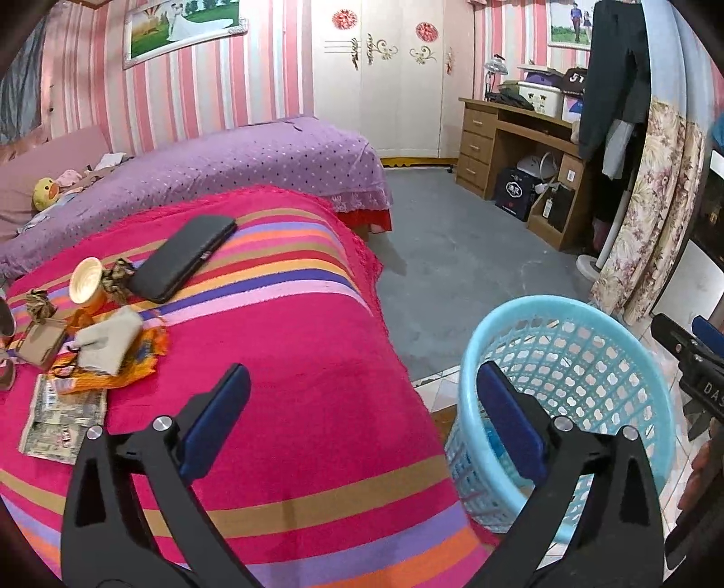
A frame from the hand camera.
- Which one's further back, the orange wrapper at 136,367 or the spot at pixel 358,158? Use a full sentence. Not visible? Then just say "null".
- Checking the orange wrapper at 136,367 against the spot at pixel 358,158, the farther from the camera turns out to be the spot at pixel 358,158.
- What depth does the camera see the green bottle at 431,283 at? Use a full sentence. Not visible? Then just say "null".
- null
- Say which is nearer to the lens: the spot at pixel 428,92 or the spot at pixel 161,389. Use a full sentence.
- Of the two, the spot at pixel 428,92 and the spot at pixel 161,389, the one nearest the camera is the spot at pixel 161,389.
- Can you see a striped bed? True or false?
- True
